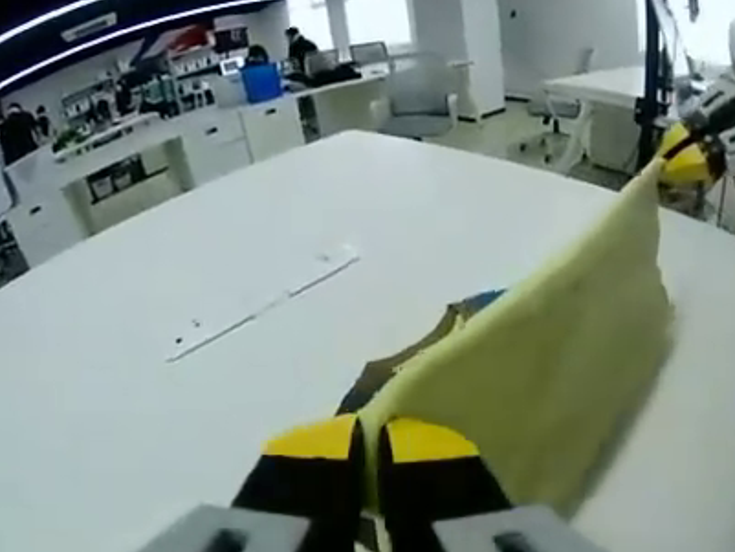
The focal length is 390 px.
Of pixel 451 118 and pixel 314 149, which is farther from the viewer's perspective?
pixel 451 118

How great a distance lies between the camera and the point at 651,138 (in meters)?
0.663

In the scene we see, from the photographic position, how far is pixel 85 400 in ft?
1.233

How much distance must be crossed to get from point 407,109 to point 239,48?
3.192 m

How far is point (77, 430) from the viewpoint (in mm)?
341

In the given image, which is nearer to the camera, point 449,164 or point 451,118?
point 449,164

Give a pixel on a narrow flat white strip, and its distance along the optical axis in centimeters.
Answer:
(261, 305), 47.8 centimeters

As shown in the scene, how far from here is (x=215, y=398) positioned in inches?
14.26

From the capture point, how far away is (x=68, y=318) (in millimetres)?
516

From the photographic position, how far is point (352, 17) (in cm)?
492.5

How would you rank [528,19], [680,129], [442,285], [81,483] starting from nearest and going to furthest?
[680,129] → [81,483] → [442,285] → [528,19]

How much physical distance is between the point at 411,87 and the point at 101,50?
5.152 metres

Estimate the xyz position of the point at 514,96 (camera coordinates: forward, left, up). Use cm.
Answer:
(434.0, -189.3, 228.6)

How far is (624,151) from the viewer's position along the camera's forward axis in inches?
90.39

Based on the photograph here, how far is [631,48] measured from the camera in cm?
292.4

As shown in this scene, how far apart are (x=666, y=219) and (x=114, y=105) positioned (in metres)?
6.153

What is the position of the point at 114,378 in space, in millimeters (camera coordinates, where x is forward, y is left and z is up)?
(397, 315, -132)

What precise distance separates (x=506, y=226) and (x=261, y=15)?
6.723 m
